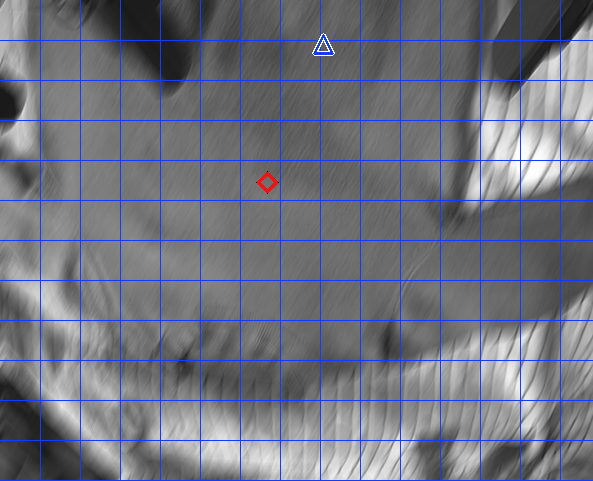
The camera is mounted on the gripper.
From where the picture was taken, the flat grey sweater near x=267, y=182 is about 27.8cm away.
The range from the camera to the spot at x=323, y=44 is 22.0cm.
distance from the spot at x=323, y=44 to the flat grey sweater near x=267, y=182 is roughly 11.4cm
